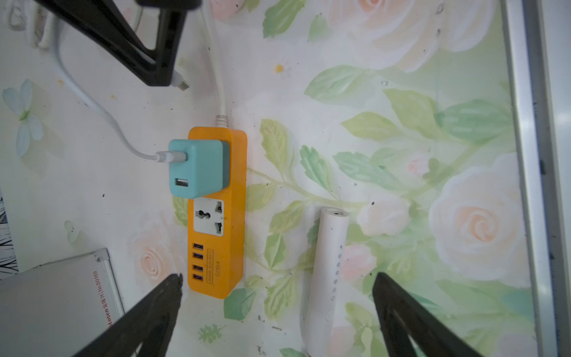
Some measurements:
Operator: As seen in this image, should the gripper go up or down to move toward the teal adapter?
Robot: up
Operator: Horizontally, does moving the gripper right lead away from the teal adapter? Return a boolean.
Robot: true
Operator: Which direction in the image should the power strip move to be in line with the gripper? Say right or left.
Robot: right
